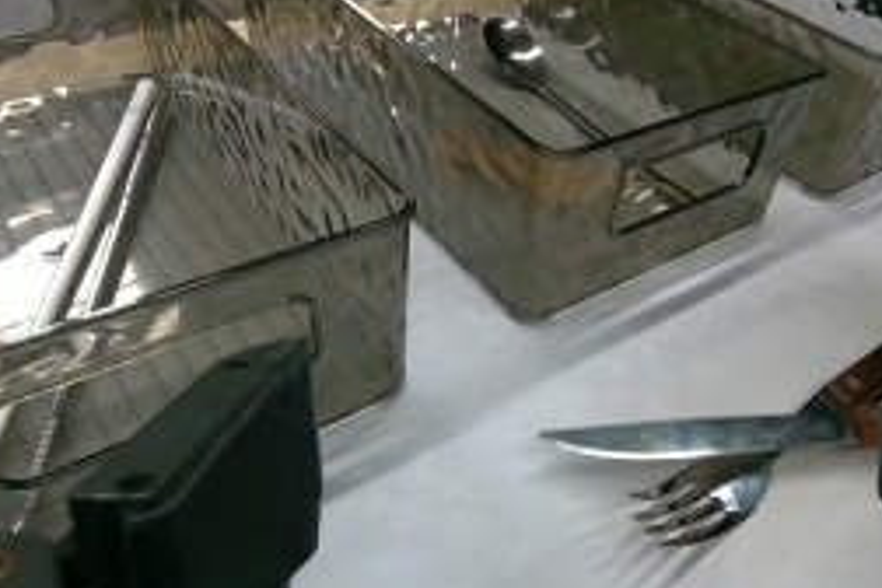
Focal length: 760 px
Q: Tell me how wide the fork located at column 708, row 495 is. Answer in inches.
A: 0.9 inches
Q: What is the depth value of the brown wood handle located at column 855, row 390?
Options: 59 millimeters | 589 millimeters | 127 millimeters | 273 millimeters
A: 273 millimeters
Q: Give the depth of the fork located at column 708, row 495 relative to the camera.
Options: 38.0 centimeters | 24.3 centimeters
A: 24.3 centimeters
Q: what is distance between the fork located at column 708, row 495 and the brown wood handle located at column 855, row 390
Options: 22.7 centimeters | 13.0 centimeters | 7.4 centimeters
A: 7.4 centimeters
